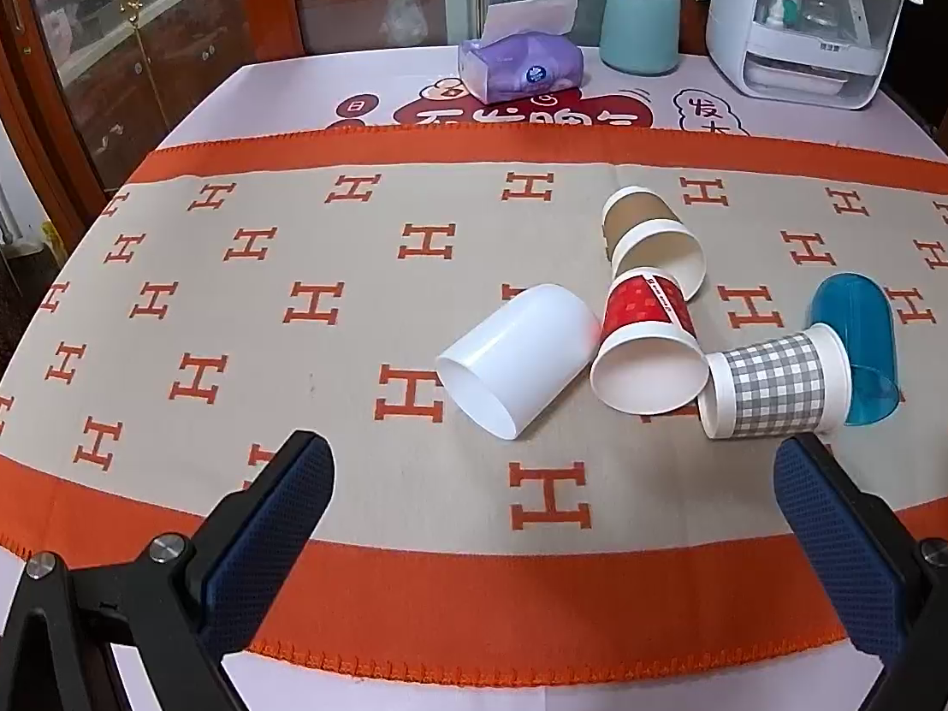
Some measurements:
What sign is the red paper cup at column 647, row 366's horizontal offset from centre if rightward counts as positive, positive or negative?

Positive

Sorting the image centre and the red paper cup at column 647, row 366 by x ascending, which comes first, the centre or the object?

The centre

